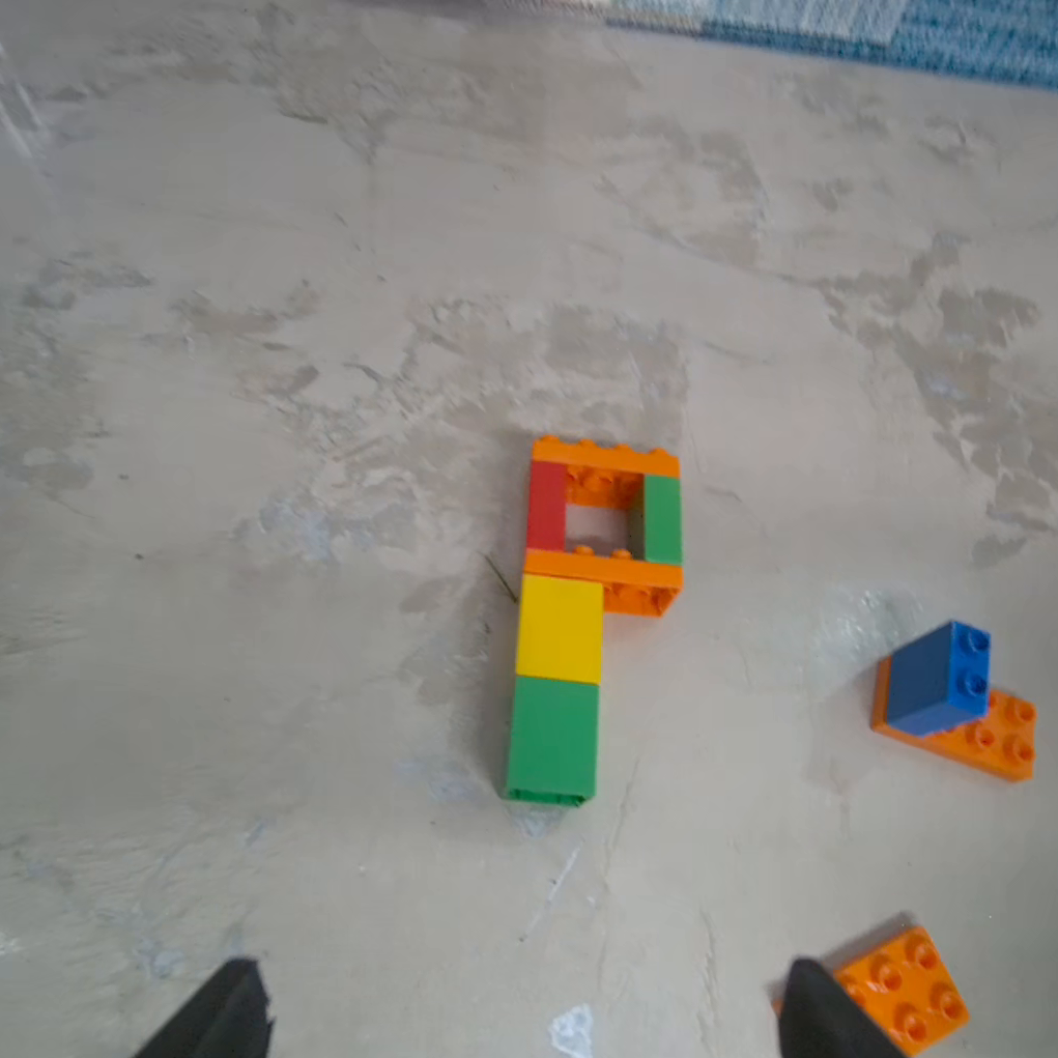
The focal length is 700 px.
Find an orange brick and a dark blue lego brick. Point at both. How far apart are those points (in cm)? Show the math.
Orange brick: at (894, 981), depth ≈ 25.2 cm
Dark blue lego brick: at (936, 696), depth ≈ 26.5 cm
Offset in the image plane ≈ 9.8 cm
Depth offset = 26.5 − 25.2 = 1.3 cm
Distance = √(offset in the image plane² + depth offset²) = √(9.8² + 1.3²) = 9.9 cm
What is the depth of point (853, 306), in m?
0.382
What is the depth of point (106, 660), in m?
0.275
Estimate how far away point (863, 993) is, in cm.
24.9
